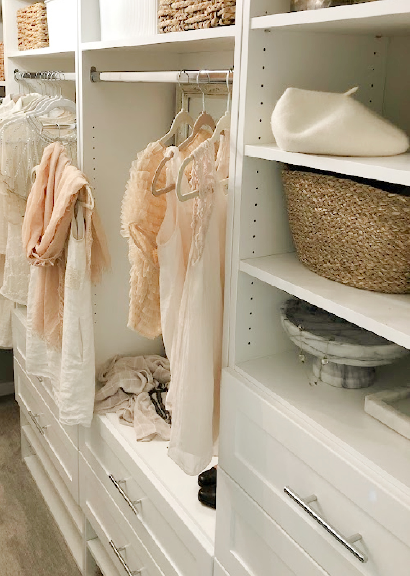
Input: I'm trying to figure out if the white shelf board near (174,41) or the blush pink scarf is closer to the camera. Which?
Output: white shelf board
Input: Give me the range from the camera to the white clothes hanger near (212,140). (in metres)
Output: 2.20
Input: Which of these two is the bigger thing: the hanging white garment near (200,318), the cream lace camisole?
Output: hanging white garment
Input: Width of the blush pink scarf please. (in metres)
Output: 0.27
